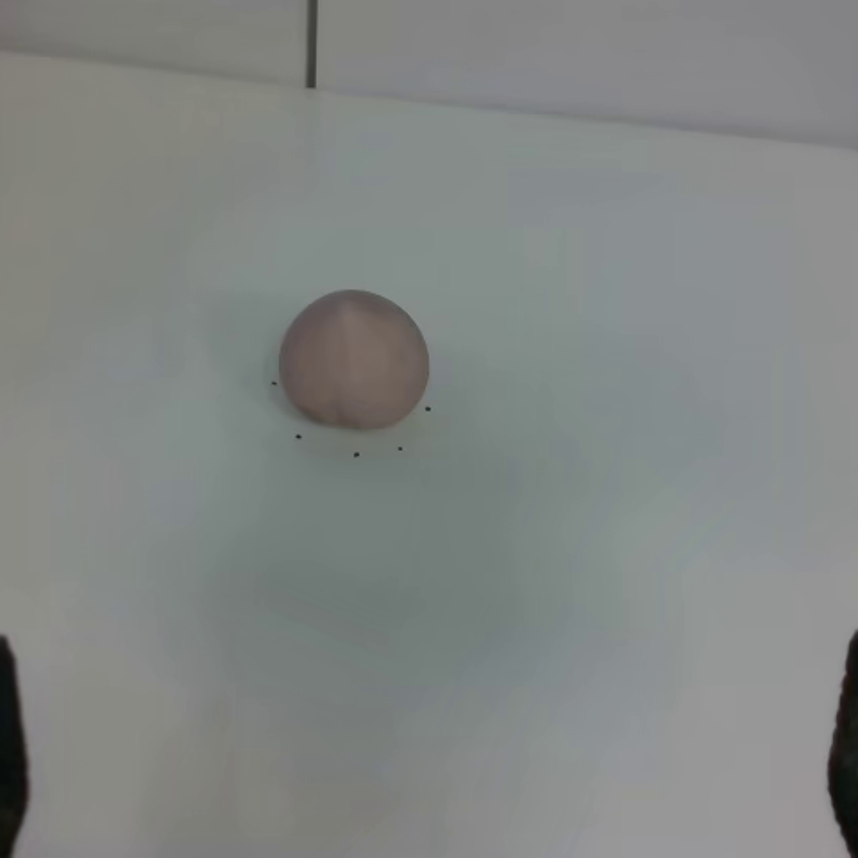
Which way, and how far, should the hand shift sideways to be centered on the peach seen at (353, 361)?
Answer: 0.4 inches to the left
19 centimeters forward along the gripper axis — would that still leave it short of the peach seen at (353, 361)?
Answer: Yes
